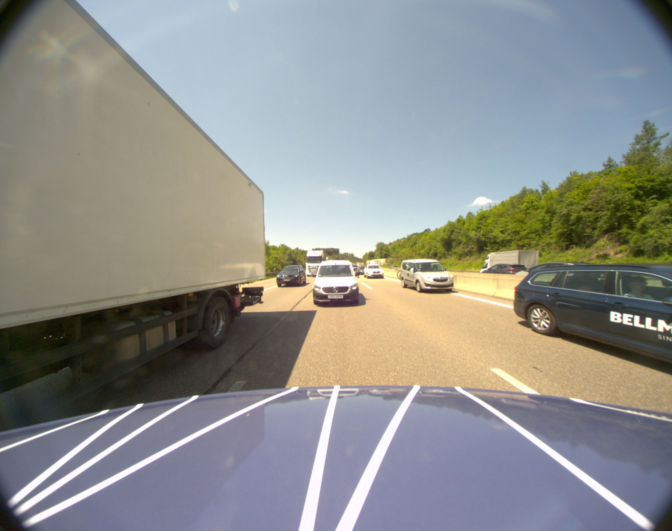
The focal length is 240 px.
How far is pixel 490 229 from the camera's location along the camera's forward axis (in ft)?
188

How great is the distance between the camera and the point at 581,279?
4.26 metres

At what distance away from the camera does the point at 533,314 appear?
4936 mm

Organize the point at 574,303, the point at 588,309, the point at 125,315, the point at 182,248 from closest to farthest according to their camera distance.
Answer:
the point at 125,315 < the point at 182,248 < the point at 588,309 < the point at 574,303

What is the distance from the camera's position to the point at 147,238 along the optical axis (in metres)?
2.87

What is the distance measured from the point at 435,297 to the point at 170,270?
35.4 ft

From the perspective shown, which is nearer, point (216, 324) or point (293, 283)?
point (216, 324)

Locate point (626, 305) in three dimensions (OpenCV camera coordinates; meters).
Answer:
(4.66, 0.60, 3.80)

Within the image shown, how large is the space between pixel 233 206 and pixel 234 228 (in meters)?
0.49

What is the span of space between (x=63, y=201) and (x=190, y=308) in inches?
91.1

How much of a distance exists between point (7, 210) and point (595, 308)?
688 cm

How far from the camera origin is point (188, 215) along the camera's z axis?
3.69 meters

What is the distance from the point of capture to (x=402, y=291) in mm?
14344

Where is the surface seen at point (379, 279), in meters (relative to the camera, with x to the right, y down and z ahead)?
(4.61, 1.27, 25.70)

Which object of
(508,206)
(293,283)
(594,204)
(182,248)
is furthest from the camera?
(508,206)

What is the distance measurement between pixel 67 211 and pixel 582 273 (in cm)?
747

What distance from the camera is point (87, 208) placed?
2180 mm

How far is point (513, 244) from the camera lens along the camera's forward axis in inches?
1793

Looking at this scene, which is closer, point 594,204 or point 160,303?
point 160,303

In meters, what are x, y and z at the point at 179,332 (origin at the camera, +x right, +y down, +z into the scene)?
(-2.57, 1.04, 3.84)

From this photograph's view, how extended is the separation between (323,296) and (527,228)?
52677mm

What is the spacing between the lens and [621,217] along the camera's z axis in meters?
31.2

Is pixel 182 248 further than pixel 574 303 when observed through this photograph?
No
